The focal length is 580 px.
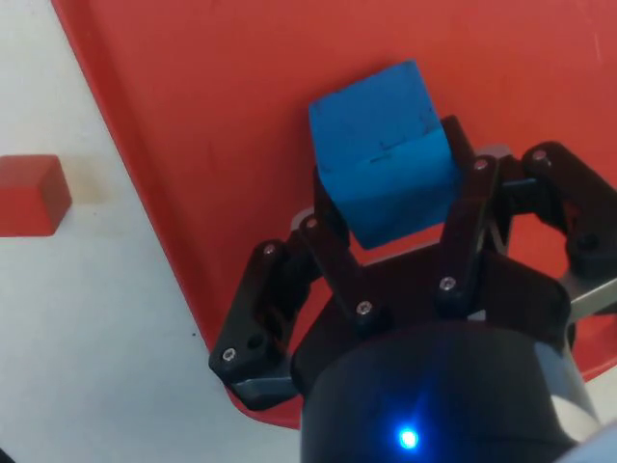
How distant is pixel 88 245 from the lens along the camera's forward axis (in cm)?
32.6

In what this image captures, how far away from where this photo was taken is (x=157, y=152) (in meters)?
0.291

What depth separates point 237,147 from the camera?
0.291 meters

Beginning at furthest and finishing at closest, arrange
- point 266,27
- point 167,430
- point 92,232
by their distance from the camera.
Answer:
1. point 167,430
2. point 92,232
3. point 266,27

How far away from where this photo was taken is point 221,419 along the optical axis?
1.362 ft

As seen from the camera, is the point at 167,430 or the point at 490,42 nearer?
the point at 490,42

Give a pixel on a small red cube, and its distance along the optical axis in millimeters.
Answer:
(30, 193), 270 millimeters

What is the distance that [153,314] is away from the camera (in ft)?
1.171

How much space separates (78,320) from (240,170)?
0.147 m

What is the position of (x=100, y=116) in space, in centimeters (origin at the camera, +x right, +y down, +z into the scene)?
(-10.0, -6.0, 28.2)

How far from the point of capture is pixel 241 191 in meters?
0.305

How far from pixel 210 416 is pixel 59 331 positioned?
0.119 m

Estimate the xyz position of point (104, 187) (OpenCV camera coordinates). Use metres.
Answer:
(-0.106, -0.028, 0.305)

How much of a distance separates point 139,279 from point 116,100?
0.366ft

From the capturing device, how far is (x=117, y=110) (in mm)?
271

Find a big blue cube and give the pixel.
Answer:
(385, 177)

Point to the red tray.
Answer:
(193,116)

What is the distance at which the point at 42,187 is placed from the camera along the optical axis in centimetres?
27.6

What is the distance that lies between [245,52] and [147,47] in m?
0.043

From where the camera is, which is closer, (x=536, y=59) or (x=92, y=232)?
(x=536, y=59)
